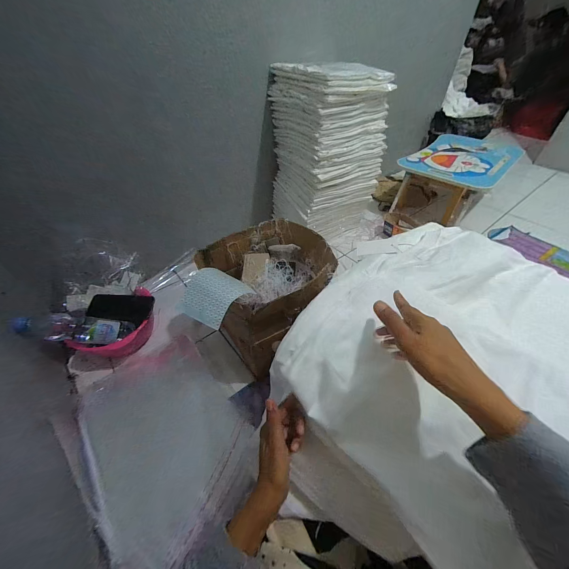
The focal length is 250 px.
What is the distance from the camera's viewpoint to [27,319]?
1.982 feet

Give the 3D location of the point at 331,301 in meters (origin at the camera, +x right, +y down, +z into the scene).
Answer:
(0.082, 0.029, 0.442)

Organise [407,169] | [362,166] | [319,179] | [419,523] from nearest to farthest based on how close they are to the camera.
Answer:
[419,523]
[319,179]
[362,166]
[407,169]

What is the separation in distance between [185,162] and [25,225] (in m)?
0.58

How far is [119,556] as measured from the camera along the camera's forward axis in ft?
1.42

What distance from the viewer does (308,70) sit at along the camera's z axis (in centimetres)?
75.4

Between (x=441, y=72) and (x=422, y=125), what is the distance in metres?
0.28

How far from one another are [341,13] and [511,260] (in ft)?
4.89

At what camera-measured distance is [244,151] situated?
1.23 m

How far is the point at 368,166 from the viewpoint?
1.03 m

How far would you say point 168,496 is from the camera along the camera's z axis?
50.5 cm

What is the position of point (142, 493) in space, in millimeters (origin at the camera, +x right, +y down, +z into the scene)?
(-278, 407, 497)

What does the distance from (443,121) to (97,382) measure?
7.508 feet

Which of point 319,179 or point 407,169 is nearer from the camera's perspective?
point 319,179

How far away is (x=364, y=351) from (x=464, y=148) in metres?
1.41

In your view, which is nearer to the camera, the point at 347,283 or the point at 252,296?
the point at 347,283

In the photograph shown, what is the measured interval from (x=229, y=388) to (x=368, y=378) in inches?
16.76

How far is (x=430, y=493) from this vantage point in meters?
0.27

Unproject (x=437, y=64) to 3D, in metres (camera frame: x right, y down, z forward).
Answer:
(0.914, -1.315, 1.519)

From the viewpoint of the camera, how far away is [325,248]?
0.67 metres

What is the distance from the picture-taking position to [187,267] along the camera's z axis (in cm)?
106.9

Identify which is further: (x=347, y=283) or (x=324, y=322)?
(x=347, y=283)

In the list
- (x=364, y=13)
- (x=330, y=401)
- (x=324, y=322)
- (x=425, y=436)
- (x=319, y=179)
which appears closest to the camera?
(x=425, y=436)
